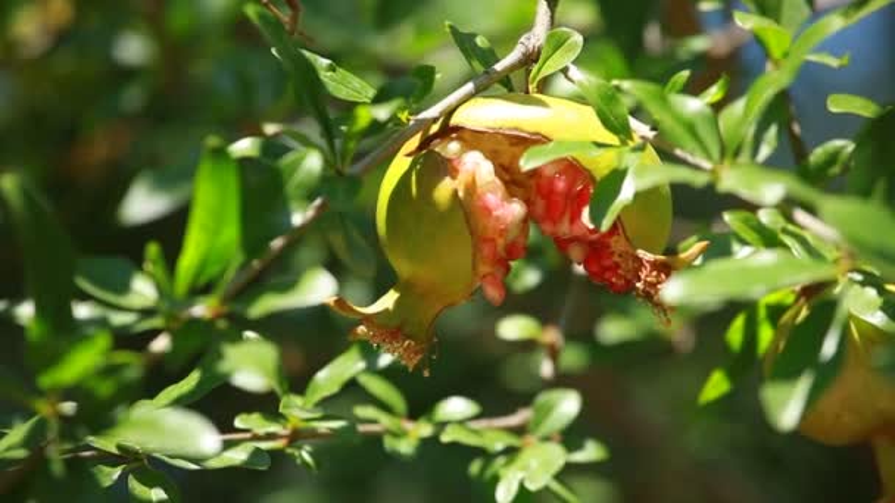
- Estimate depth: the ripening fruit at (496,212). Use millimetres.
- I'd say 459 millimetres.
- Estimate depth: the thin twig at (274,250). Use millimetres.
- I'd say 513 millimetres.
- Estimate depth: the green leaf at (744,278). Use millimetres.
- I'd say 393 millimetres.
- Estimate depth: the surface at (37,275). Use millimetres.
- I'd say 416 millimetres.
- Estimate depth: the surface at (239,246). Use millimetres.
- I'd say 436 millimetres.
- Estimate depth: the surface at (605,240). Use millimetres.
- I'd say 473 millimetres.
